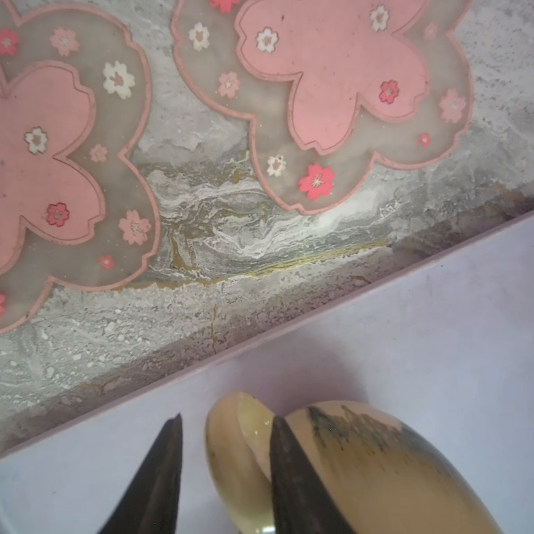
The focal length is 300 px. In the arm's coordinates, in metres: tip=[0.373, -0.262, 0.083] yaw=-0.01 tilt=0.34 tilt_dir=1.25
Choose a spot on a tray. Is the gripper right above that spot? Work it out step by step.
Tray: at (491, 343)
Spot straight below the gripper: (211, 355)
Offset right in the picture ~ 0.169 m
Offset up in the picture ~ -0.008 m (measured parallel to the ground, though from here the point appears above the landing spot)
Picture right, in the arm's axes = (cos(yaw), sin(yaw)) = (cos(-0.01), sin(-0.01)) = (1.000, -0.010)
Picture up, in the arm's axes = (-sin(yaw), cos(yaw)) = (0.010, 1.000)
Move = offset right * picture right + offset up * picture up = 0.169 * (1.000, -0.010) + (-0.008) * (0.010, 1.000) = (0.169, -0.010) m
Goal = tip + move = (0.373, -0.262) + (0.169, -0.010) = (0.542, -0.272) m
Distance to move = sqrt(0.169**2 + (-0.010)**2) = 0.169 m
Lined up (within 0.02 m)? 0.169 >= 0.02, so no
